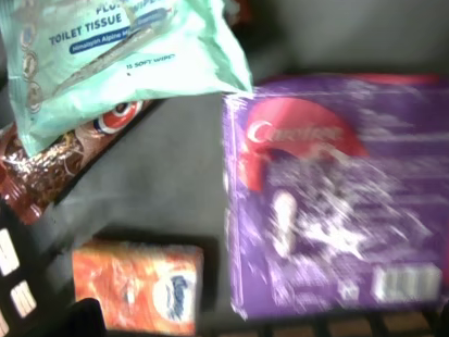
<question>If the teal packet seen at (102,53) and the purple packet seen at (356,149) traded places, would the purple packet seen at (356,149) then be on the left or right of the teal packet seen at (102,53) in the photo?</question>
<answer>Left</answer>
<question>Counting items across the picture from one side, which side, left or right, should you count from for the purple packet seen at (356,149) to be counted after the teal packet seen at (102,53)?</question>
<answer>Left</answer>
